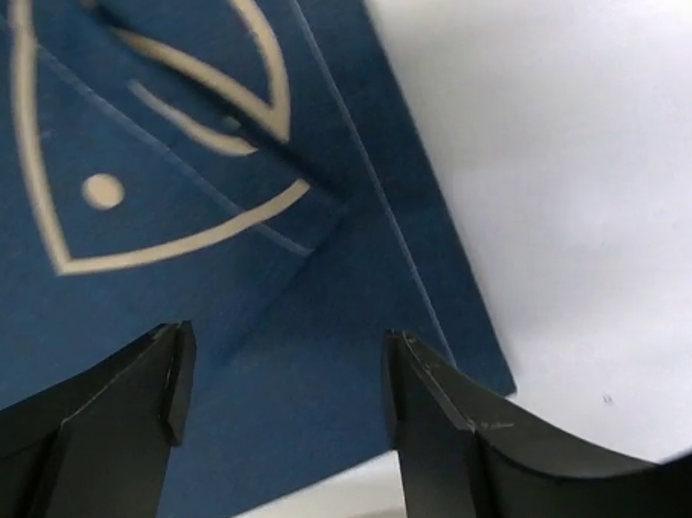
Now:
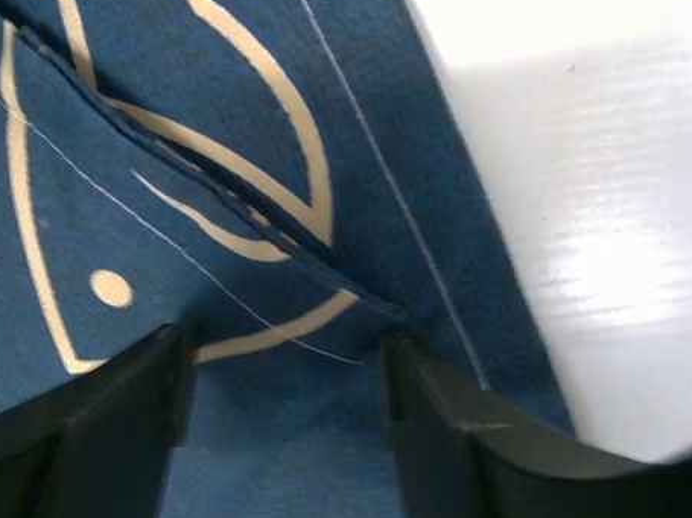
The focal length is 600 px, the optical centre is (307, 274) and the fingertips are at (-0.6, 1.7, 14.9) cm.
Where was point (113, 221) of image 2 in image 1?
[109, 129]
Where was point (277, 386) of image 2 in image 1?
[251, 262]
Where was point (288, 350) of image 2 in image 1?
[256, 232]
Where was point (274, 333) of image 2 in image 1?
[244, 217]
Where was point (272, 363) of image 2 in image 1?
[248, 242]
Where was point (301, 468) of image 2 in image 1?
[266, 345]
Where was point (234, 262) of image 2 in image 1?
[211, 157]
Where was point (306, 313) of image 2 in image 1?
[270, 199]
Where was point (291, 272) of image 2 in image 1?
[258, 164]
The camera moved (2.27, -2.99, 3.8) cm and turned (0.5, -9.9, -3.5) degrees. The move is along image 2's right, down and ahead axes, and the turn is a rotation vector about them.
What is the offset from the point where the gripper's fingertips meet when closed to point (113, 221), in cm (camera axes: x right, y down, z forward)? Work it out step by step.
Match in image 1: (109, 129)
Lens distortion: small
With the camera's turn undone = (109, 129) rotated by (-0.5, 9.9, 3.5) degrees = (228, 132)
Disparity in x = 228 - 113 = 115 px
Pixels from centre = 228 - 307 = -79 px
Depth = (focal length × move right - pixels from centre × move ahead) / disparity = (600 × 2.27 - (-79) × 3.8) / 115 = (1362 - (-300.2)) / 115 = 1662.2 / 115 = 14.5 cm
Right of the camera = (x - centre x) × depth / focal length = (113 - 307) × 14.5 / 600 = -4.7 cm
Down from the camera = (y - centre y) × depth / focal length = (221 - 274) × 14.5 / 600 = -1.3 cm
Offset = (right, down, depth) - fingertips = (-4.7, -1.3, 14.5) - (-0.6, 1.7, 14.9) = (-4.1, -3.0, -0.4) cm
Would closing now pinch that exact spot? no
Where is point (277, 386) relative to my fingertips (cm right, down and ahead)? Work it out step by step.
Match in image 1: (251, 262)
Lens distortion: small
With the camera's turn undone = (251, 262) rotated by (-0.5, 9.9, 3.5) degrees = (356, 267)
Disparity in y = 267 - 386 = -119 px
Pixels from centre = 267 - 274 = -7 px
Depth = (focal length × move down - pixels from centre × move ahead) / disparity = (600 × (-2.99) - (-7) × 3.8) / (-119) = (-1794 - (-26.6)) / (-119) = -1767.4 / (-119) = 14.9 cm
Right of the camera = (x - centre x) × depth / focal length = (277 - 307) × 14.9 / 600 = -0.7 cm
Down from the camera = (y - centre y) × depth / focal length = (386 - 274) × 14.9 / 600 = 2.8 cm
Offset = (right, down, depth) - fingertips = (-0.7, 2.8, 14.9) - (-0.6, 1.7, 14.9) = (-0.1, 1.1, 0.0) cm
Would closing now pinch that exact spot? yes
